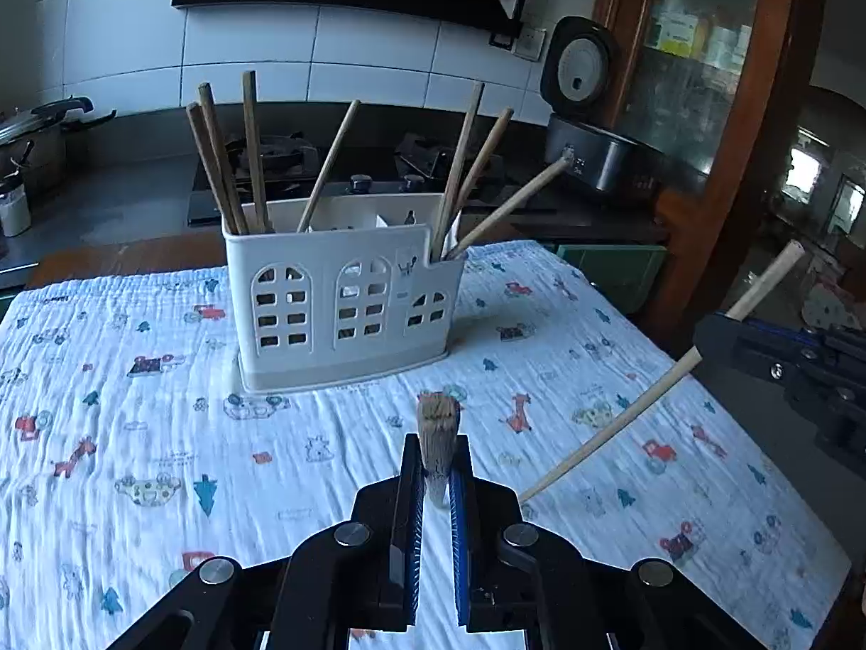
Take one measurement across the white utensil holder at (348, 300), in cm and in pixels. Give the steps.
Actual size ≈ 15.6 cm
Edge pixels: (337, 196), (360, 378)
Size in the image = √((360 − 337)² + (378 − 196)²) = 183 px
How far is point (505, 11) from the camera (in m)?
0.956
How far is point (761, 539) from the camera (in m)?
0.288
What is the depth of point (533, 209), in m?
0.912
